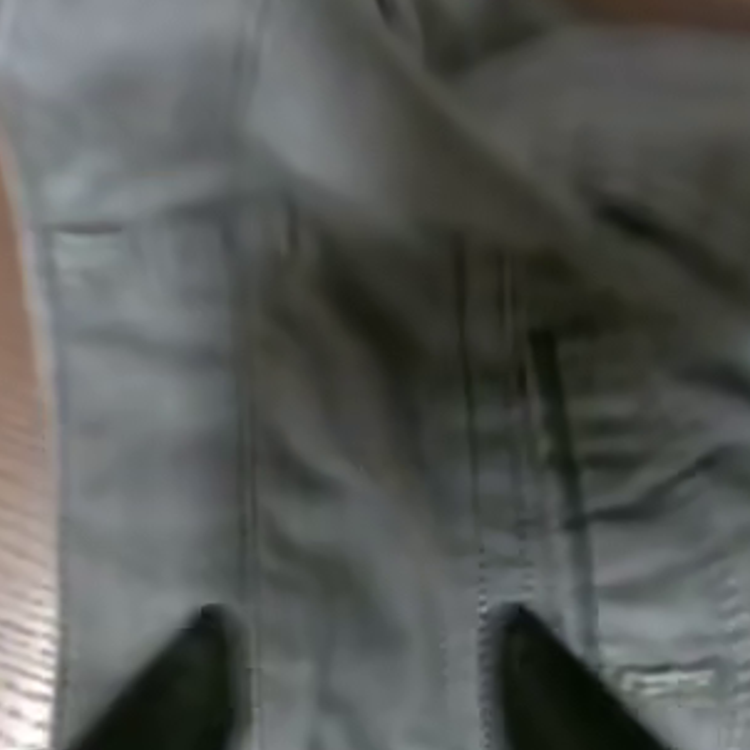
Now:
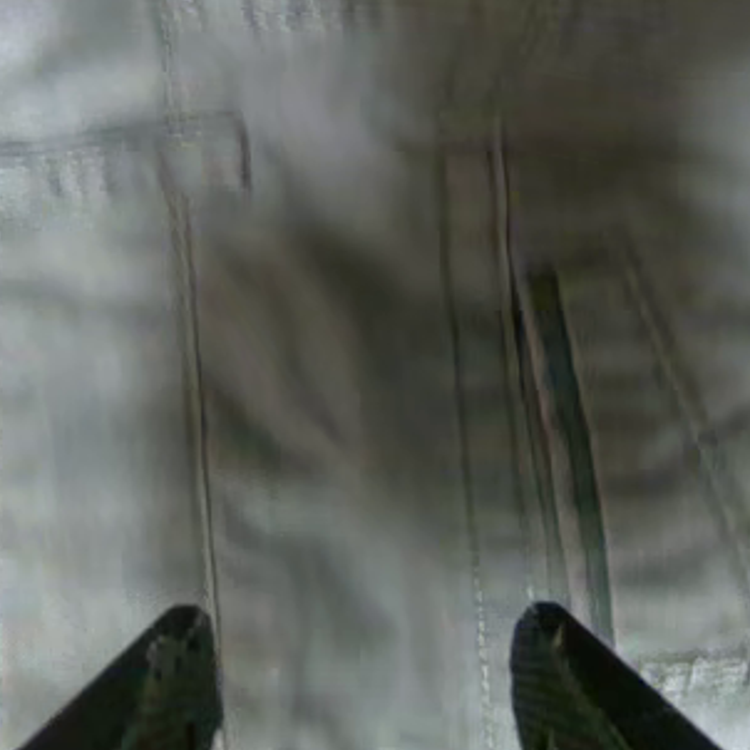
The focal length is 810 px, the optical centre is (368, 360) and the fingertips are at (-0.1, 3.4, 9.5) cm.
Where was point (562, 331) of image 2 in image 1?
[558, 384]
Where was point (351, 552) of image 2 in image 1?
[373, 566]
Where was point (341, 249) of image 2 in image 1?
[371, 304]
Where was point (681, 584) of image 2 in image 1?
[658, 603]
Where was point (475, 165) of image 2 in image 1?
[486, 243]
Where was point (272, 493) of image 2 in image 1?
[307, 513]
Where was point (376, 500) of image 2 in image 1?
[395, 522]
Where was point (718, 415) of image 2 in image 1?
[693, 457]
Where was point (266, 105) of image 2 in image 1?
[313, 187]
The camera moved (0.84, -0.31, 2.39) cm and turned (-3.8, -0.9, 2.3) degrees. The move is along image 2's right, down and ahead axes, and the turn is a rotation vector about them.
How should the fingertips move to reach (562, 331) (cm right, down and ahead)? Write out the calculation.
In image 1: (558, 384)
Lens distortion: small
Without the rotation = (558, 384) rotated by (3.8, 0.9, -2.3) degrees = (571, 322)
Disparity in x = 571 − 562 = 9 px, too small to triangulate
Estimated depth ≈ 13.3 cm
Right of the camera = (x − centre x) × depth / focal length = (562 − 368) × 13.3 / 810 = 3.2 cm
Down from the camera = (y − centre y) × depth / focal length = (331 − 360) × 13.3 / 810 = -0.5 cm
Offset = (right, down, depth) − fingertips = (3.2, -0.5, 13.3) − (-0.1, 3.4, 9.5) = (3.3, -3.9, 3.8) cm
If I closed now, would that point be between the fingertips? no
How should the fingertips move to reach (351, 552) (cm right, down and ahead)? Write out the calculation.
In image 1: (373, 566)
Lens distortion: small
Without the rotation = (373, 566) rotated by (3.8, 0.9, -2.3) degrees = (393, 509)
Disparity in y = 509 − 552 = -43 px
Pixels from centre = 509 − 360 = 149 px
Depth = (focal length × move down − pixels from centre × move ahead) / disparity = (810 × (-0.31) − 149 × 2.39) / (-43) = (-251.1 − 356.11) / (-43) = -607.21 / (-43) = 14.1 cm
Right of the camera = (x − centre x) × depth / focal length = (351 − 368) × 14.1 / 810 = -0.3 cm
Down from the camera = (y − centre y) × depth / focal length = (552 − 360) × 14.1 / 810 = 3.3 cm
Offset = (right, down, depth) − fingertips = (-0.3, 3.3, 14.1) − (-0.1, 3.4, 9.5) = (-0.2, -0.1, 4.6) cm
If I closed now, would that point be between the fingertips? no
